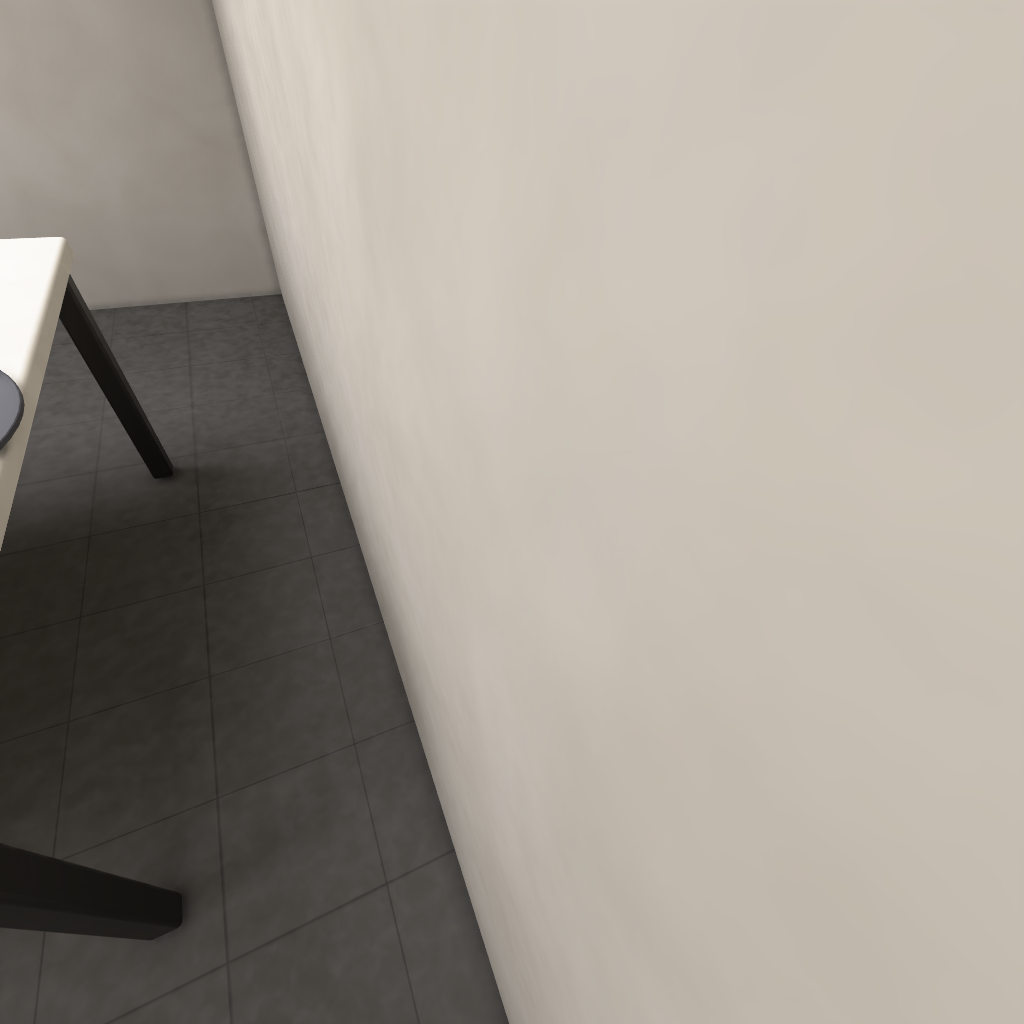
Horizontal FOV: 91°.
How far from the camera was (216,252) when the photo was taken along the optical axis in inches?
94.93

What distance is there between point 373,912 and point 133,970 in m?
0.427

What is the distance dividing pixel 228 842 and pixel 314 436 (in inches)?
52.66

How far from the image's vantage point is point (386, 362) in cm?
46.2

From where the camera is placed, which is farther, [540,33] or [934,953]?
[540,33]

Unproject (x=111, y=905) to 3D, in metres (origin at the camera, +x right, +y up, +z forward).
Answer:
(-0.608, -0.597, 0.758)

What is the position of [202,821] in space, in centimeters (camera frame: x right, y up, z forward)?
(-66.9, -66.9, 108.0)

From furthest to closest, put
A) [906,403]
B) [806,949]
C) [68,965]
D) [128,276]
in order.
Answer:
[128,276], [68,965], [806,949], [906,403]

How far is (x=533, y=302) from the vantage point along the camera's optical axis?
0.181 metres

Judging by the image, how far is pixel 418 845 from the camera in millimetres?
1091

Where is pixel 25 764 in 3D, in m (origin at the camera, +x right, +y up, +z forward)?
(-1.087, -0.564, 1.116)

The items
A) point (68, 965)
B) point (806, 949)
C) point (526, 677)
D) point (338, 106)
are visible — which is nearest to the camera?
point (806, 949)

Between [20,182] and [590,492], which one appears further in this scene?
[20,182]

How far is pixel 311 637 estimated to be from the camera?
4.549 ft

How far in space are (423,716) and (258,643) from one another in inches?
24.55

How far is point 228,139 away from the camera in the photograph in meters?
2.142

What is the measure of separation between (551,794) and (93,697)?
141.9 cm

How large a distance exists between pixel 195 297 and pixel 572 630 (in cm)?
302.1

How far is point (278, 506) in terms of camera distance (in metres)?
1.687

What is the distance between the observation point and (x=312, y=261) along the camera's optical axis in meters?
0.841

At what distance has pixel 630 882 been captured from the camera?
229 mm

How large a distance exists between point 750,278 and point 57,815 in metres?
1.557

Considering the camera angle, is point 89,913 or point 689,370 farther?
point 89,913
